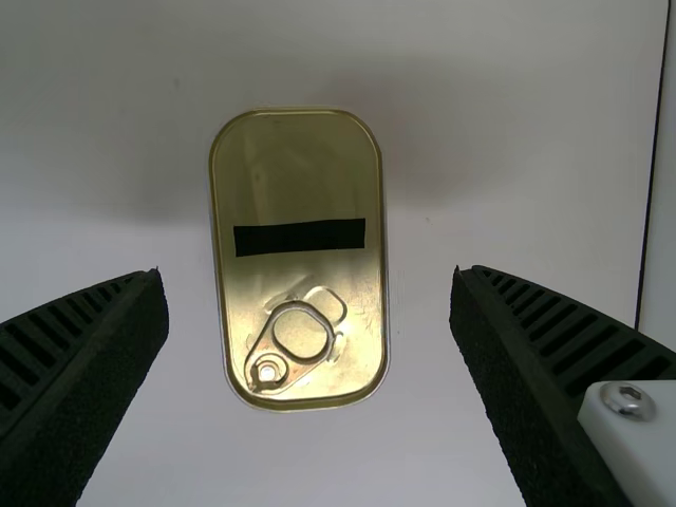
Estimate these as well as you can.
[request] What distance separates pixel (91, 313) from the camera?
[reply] Around 9.1 cm.
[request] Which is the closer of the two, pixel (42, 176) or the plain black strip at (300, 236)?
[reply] Pretty sure it's the plain black strip at (300, 236).
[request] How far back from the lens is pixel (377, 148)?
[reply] Roughly 13.6 cm from the viewpoint.
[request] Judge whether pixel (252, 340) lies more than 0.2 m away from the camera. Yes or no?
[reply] no
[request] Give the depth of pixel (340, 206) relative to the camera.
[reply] Pixel (340, 206) sits about 13.7 cm away.
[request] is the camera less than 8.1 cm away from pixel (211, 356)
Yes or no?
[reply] no
